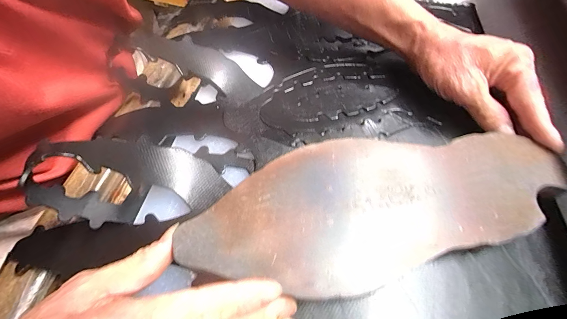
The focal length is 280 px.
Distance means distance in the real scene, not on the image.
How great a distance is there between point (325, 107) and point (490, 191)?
15.2 centimetres

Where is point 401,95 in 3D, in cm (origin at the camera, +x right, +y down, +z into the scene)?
(12.2, -6.6, 28.8)

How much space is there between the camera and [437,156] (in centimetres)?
22.5

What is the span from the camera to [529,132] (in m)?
0.241

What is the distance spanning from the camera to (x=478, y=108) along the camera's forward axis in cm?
24.6

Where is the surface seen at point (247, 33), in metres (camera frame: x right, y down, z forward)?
(-0.045, -0.155, 0.339)

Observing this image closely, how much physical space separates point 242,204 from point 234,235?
0.022 metres

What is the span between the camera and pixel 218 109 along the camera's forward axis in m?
0.265

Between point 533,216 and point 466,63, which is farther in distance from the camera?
point 466,63

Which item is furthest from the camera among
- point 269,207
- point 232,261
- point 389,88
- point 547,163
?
point 389,88

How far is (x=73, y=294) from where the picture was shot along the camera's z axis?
14.8 centimetres

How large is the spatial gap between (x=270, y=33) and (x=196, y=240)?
0.260 meters

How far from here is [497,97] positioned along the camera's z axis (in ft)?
0.818

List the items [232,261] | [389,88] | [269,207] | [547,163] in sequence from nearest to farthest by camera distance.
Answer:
[232,261], [269,207], [547,163], [389,88]

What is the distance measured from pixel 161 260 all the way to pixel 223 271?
4.0 centimetres

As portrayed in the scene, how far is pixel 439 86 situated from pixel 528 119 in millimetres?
74

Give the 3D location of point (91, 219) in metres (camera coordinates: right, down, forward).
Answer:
(-0.132, 0.041, 0.188)

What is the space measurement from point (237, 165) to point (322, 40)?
194 mm

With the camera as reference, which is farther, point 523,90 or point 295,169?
point 523,90

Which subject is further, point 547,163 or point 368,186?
point 547,163

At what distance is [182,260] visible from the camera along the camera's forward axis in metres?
0.172

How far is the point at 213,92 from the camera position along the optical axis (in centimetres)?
28.5

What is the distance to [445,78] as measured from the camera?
0.821 feet
